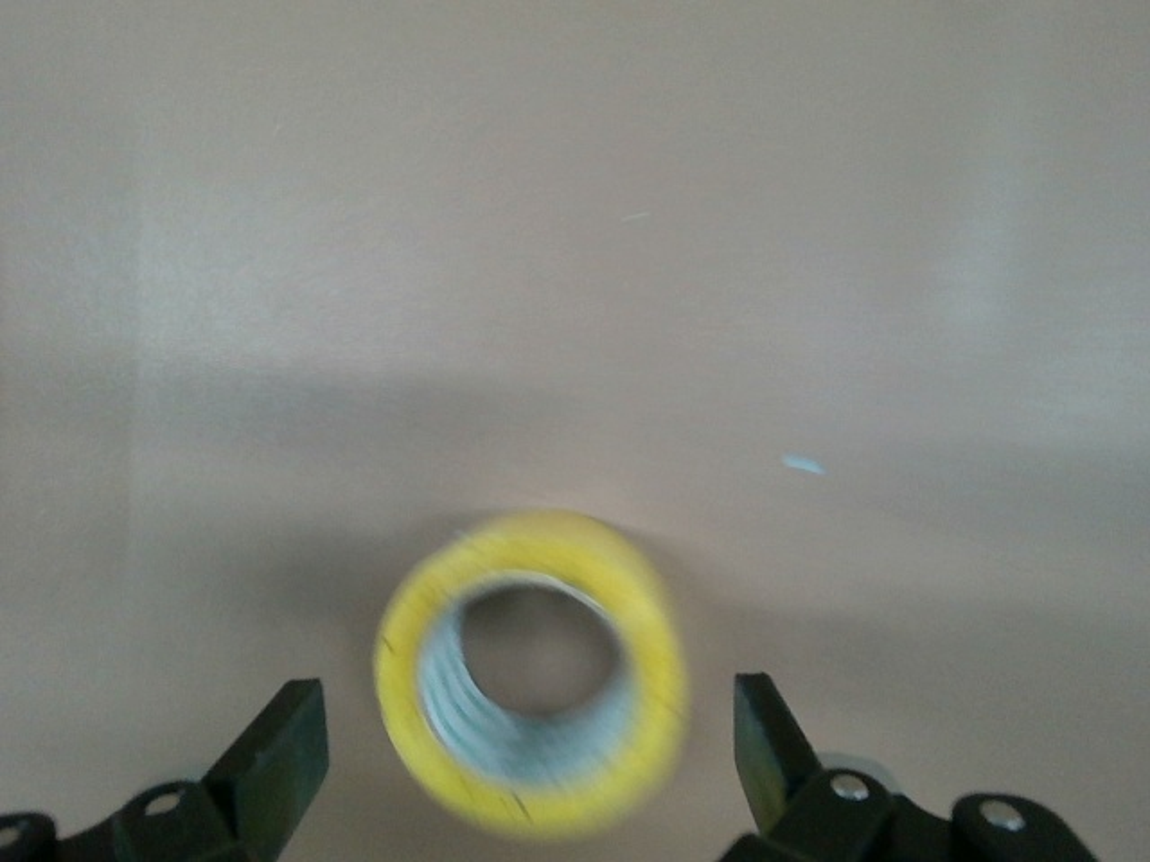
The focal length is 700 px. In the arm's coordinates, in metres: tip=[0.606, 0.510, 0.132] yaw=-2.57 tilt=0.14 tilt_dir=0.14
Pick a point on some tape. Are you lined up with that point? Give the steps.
Tape: pixel (532, 699)
Where the gripper would land: (577, 587)
Gap right in the image ≈ -0.025 m
Gap up in the image ≈ -0.060 m
Image right, in the arm's axes = (cos(yaw), sin(yaw)) = (cos(-2.57), sin(-2.57)) = (-0.841, -0.541)
Image up, in the arm's axes = (-sin(yaw), cos(yaw)) = (0.541, -0.841)
Move = gap right × image right + gap up × image up = -0.025 × (-0.841, -0.541) + (-0.060) × (0.541, -0.841) = (-0.011, 0.064) m
Target = tip + move = (0.606, 0.510) + (-0.011, 0.064) = (0.595, 0.574) m
Distance to move = √((-0.011)² + 0.064²) = 0.065 m
Lined up (within 0.02 m)? 0.065 ≥ 0.02, so no
